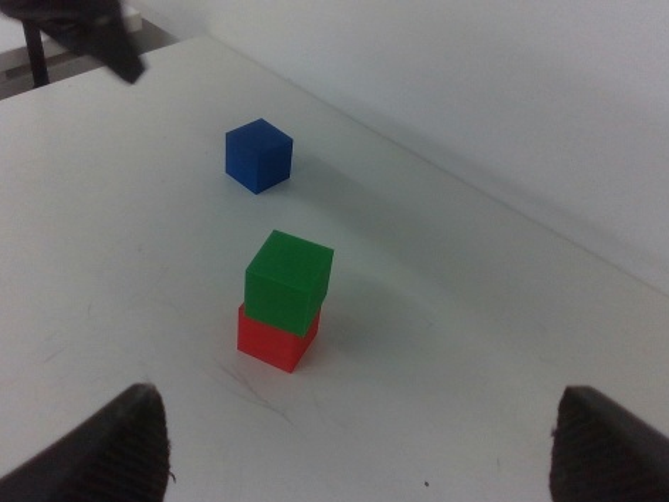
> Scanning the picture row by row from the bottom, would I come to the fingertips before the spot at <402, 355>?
Yes
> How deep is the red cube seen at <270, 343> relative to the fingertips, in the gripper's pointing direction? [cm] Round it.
Around 35 cm
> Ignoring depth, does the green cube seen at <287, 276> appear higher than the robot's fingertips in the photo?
Yes
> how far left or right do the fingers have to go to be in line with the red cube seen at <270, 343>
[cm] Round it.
5 cm left
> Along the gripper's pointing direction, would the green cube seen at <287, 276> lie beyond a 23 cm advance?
Yes
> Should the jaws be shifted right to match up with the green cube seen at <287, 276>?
No
